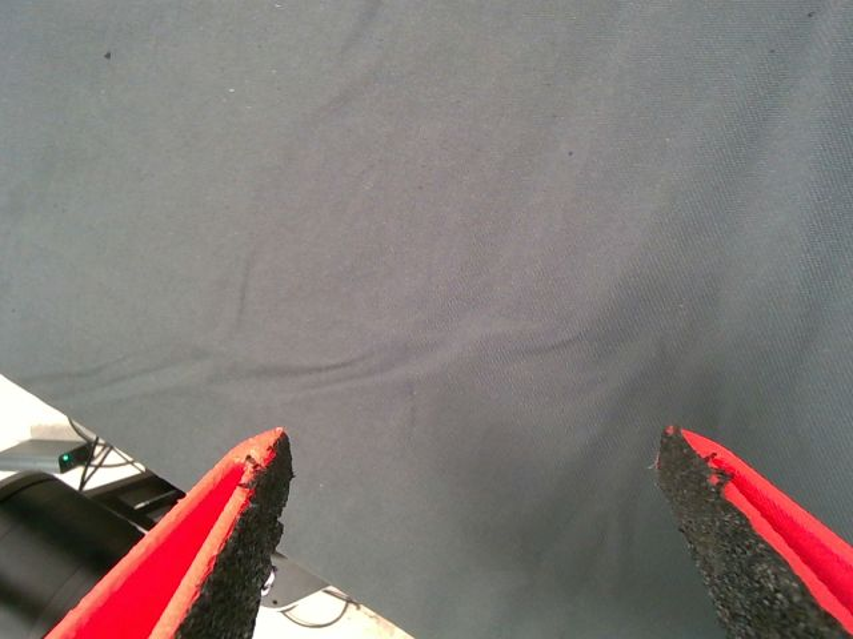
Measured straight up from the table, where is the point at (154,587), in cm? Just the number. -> 12
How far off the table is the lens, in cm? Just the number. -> 17
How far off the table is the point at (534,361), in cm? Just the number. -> 0
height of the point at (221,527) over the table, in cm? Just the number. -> 12
